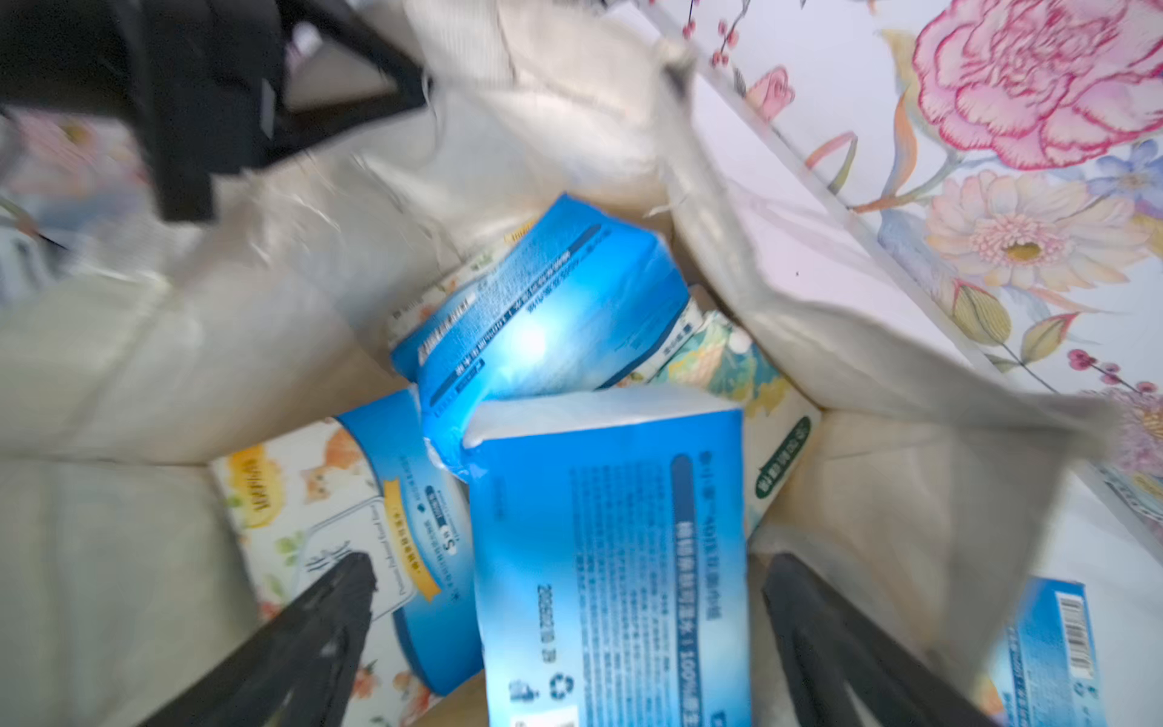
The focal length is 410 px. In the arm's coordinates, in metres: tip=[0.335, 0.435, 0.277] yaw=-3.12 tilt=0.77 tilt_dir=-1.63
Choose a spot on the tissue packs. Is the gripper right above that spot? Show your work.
Tissue packs: pixel (604, 534)
Going straight down, the gripper lands at: (562, 557)
Gap right in the image ~ 0.012 m
Gap up in the image ~ 0.006 m
Image right, in the arm's axes = (cos(yaw), sin(yaw)) = (cos(-3.12), sin(-3.12)) = (-1.000, -0.022)
Image up, in the arm's axes = (-sin(yaw), cos(yaw)) = (0.022, -1.000)
Move = gap right * image right + gap up * image up = 0.012 * (-1.000, -0.022) + 0.006 * (0.022, -1.000) = (-0.012, -0.006) m
New position = tip + move = (0.335, 0.435) + (-0.012, -0.006) = (0.323, 0.429) m
Length of the move = sqrt((-0.012)**2 + (-0.006)**2) = 0.013 m
Lined up (within 0.02 m)? 0.013 < 0.02, so yes
